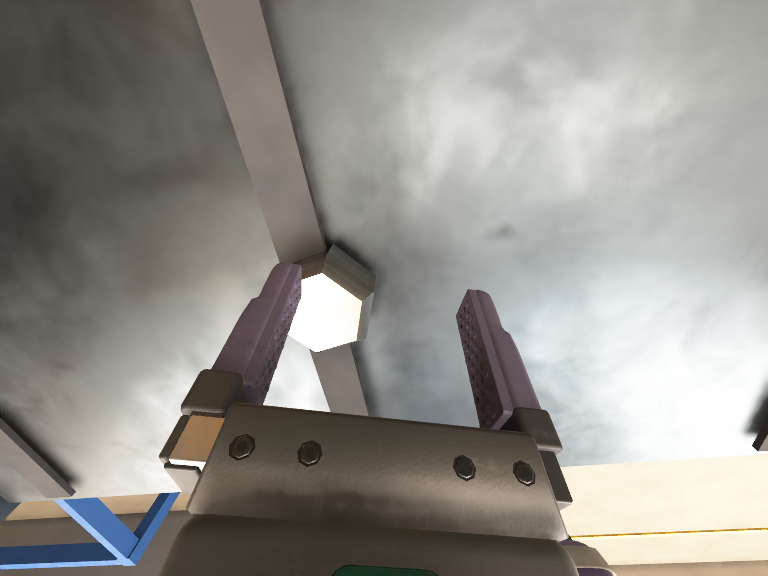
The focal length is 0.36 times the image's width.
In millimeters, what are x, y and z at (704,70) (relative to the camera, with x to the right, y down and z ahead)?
(154, -105, 146)

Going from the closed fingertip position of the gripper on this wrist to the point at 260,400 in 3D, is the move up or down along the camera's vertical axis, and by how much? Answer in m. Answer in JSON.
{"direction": "down", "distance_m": 0.031}

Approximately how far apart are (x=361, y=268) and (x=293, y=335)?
0.06 metres

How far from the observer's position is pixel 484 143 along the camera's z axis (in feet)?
0.54

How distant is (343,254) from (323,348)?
61 mm

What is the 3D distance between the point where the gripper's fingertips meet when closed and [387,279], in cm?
7.2

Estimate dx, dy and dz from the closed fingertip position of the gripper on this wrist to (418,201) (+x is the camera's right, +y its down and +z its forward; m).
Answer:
(0.021, -0.052, 0.048)

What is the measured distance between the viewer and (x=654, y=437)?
0.26 metres

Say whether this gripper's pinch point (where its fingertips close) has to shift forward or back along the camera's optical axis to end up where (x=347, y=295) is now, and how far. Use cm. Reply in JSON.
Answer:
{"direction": "forward", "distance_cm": 4.4}

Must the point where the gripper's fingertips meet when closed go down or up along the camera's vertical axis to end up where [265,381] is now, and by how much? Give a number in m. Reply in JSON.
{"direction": "down", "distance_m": 0.026}

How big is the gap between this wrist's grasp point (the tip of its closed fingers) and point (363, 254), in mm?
69

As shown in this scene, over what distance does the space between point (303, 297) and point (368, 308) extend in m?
0.04

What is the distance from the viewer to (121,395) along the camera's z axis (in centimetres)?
26.0

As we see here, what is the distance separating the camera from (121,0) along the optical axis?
14.2 centimetres

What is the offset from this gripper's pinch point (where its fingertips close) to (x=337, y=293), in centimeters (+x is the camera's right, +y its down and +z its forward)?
(-2.6, 0.2, 4.3)

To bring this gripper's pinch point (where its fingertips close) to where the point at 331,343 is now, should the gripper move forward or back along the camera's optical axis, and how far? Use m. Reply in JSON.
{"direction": "forward", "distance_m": 0.060}

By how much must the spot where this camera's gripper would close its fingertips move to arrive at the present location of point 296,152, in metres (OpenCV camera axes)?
(-0.046, -0.073, 0.029)

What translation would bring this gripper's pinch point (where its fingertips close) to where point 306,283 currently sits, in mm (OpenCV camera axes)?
(-44, -4, 41)

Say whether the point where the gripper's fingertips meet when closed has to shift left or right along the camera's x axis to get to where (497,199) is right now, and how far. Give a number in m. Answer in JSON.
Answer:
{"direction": "right", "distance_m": 0.066}

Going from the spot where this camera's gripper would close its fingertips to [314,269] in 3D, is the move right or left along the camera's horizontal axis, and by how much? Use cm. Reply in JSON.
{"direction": "left", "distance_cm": 3.9}
